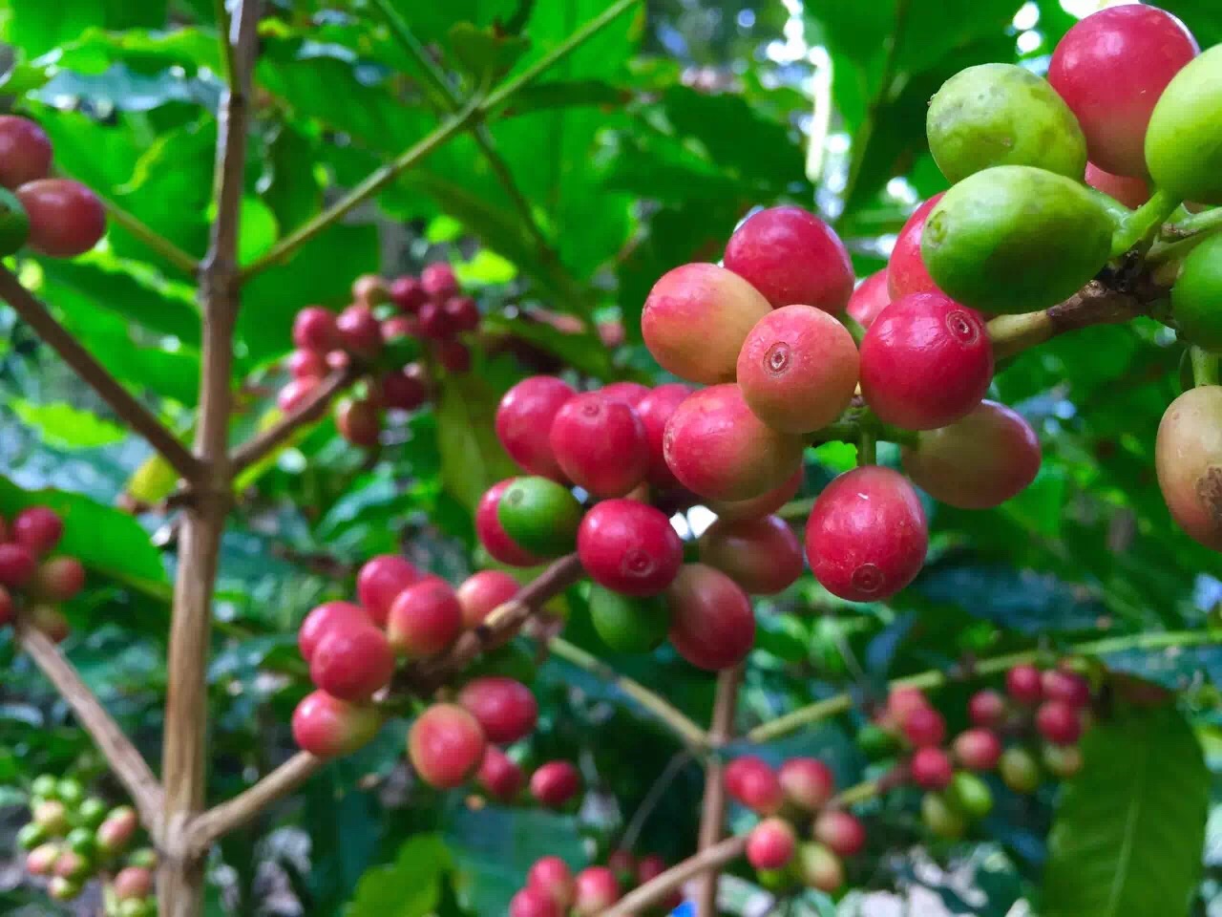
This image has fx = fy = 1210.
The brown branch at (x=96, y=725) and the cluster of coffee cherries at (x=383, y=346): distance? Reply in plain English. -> 0.120 meters
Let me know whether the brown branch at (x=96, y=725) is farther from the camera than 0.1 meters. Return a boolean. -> True
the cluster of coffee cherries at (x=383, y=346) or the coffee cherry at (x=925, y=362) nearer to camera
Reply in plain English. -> Looks like the coffee cherry.
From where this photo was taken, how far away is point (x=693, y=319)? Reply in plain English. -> The depth is 0.154 meters.
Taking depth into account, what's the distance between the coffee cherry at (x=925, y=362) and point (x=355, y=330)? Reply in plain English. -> It's about 0.197 meters.
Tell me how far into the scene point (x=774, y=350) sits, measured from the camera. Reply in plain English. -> 0.143 meters, roughly.
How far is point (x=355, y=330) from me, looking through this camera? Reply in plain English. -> 0.308 meters or so.
